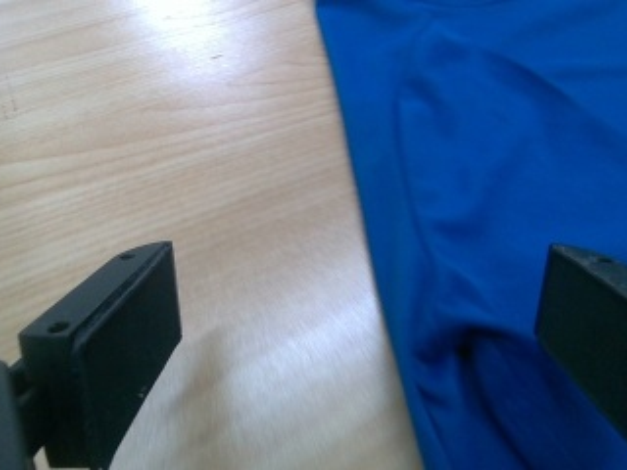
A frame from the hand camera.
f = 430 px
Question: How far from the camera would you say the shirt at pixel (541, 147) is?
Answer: Estimated at 15.1cm.

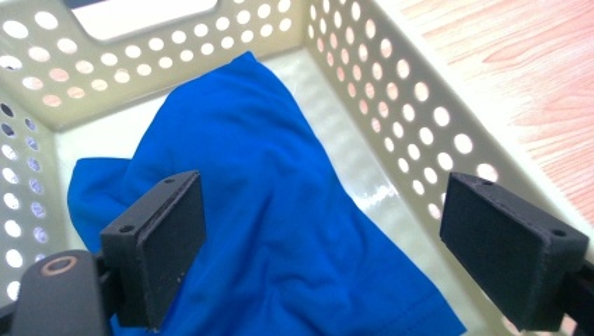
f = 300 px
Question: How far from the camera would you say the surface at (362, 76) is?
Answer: Estimated at 18.1cm.

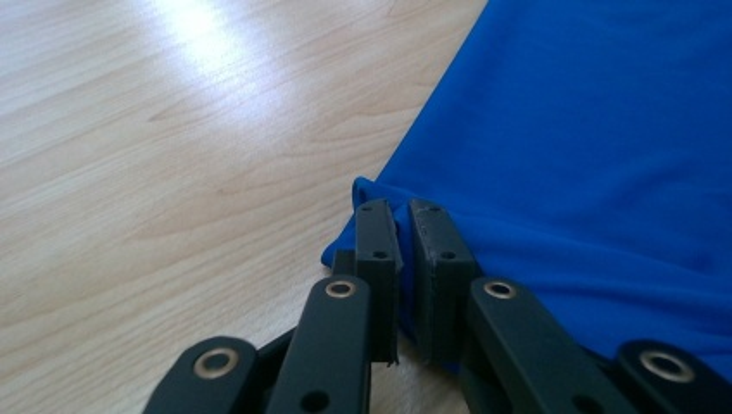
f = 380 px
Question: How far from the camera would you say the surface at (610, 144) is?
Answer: Estimated at 13.2cm.

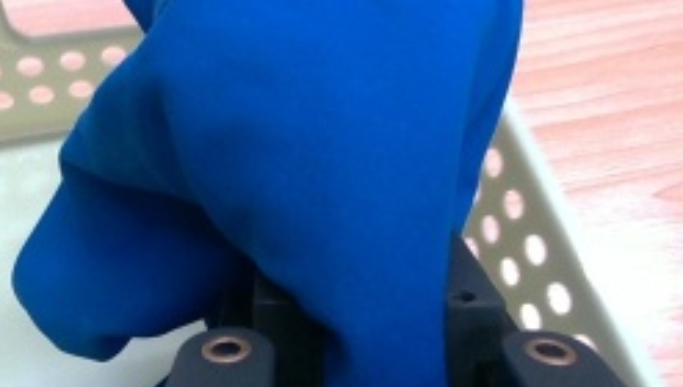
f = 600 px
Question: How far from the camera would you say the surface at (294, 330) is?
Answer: Estimated at 7.5cm.

